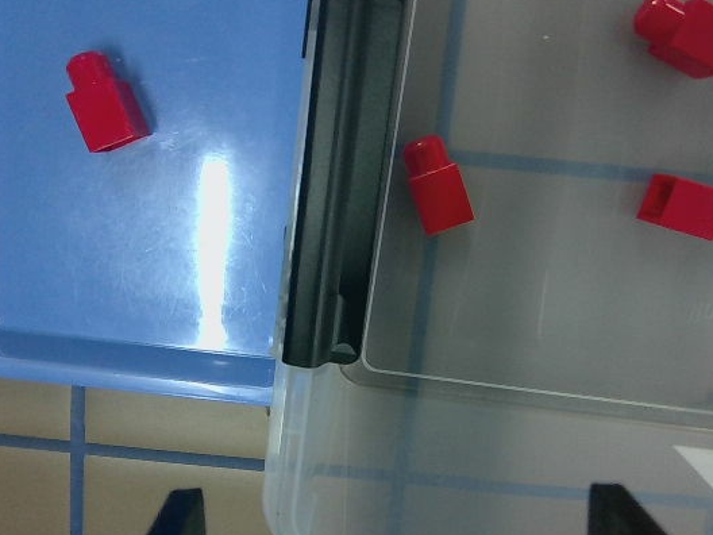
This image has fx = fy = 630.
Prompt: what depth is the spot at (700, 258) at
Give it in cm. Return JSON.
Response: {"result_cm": 42.5}

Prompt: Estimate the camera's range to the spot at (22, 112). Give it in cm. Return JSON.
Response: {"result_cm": 40.4}

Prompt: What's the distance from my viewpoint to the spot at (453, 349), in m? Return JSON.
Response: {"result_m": 0.435}

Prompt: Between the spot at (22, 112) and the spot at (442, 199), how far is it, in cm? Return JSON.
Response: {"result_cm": 27.6}

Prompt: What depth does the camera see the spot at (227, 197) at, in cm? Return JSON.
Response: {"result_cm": 41.6}

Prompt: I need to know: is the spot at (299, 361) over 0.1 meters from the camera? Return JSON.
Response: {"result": true}

